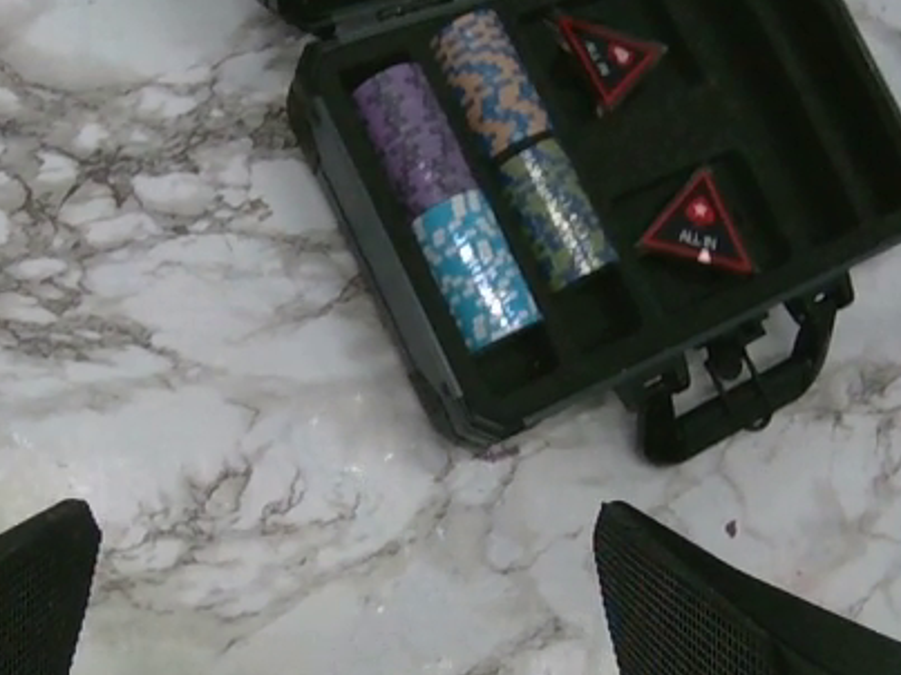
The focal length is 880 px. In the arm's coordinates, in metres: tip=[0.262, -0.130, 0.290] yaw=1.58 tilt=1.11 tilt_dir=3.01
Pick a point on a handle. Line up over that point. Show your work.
Handle: at (671, 439)
Where the gripper would land: (208, 576)
Error right in the image: about 0.235 m
Error up in the image: about 0.072 m
Image right, in the arm's axes = (cos(yaw), sin(yaw)) = (cos(1.58), sin(1.58)) = (-0.009, 1.000)
Image up, in the arm's axes = (-sin(yaw), cos(yaw)) = (-1.000, -0.009)
Move = error right * image right + error up * image up = 0.235 * (-0.009, 1.000) + 0.072 * (-1.000, -0.009) = (-0.074, 0.234) m
New position = tip + move = (0.262, -0.130) + (-0.074, 0.234) = (0.188, 0.104) m
Length of the move = sqrt((-0.074)^2 + 0.234^2) = 0.245 m
Lined up already (within 0.02 m)? 0.245 >= 0.02, so no
